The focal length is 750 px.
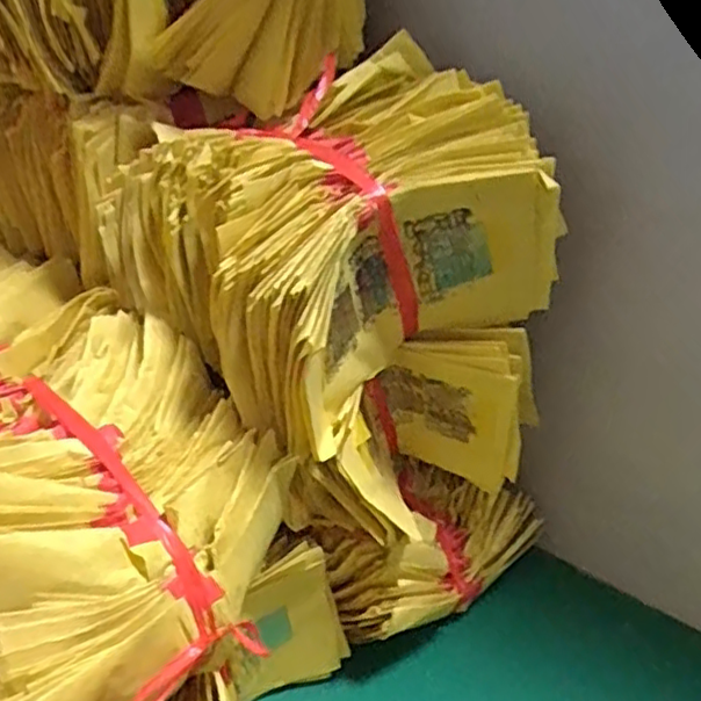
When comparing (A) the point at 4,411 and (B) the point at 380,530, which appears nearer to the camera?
(A) the point at 4,411

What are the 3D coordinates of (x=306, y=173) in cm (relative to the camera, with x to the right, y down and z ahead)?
(-2.6, -10.4, 44.1)

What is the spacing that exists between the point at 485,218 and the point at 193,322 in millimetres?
195

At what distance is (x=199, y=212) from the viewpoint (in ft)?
1.432

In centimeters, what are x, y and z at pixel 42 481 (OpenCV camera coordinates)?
(-15.9, 6.8, 38.7)

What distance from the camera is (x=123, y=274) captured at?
1.622 ft

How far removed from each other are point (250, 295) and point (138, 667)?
0.190 metres

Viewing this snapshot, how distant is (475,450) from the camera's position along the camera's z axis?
1.965 feet

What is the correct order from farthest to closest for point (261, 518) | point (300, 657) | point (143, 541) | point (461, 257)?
point (300, 657)
point (461, 257)
point (261, 518)
point (143, 541)

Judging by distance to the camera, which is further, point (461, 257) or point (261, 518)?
point (461, 257)

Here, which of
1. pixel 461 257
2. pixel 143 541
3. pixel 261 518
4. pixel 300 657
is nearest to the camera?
pixel 143 541

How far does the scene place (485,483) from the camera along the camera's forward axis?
623 mm

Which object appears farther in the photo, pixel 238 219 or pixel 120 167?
pixel 120 167

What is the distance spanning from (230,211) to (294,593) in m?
0.283

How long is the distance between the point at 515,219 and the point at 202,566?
10.94 inches

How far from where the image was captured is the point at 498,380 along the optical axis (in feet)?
1.728

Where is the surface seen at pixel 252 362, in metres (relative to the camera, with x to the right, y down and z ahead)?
(-0.055, 0.007, 0.419)

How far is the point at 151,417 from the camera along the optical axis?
16.78 inches

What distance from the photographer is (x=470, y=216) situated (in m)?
0.467

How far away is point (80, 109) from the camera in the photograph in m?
0.518

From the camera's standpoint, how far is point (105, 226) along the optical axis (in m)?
0.491

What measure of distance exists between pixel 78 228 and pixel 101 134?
81 mm

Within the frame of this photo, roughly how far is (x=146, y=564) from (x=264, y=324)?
0.446 feet
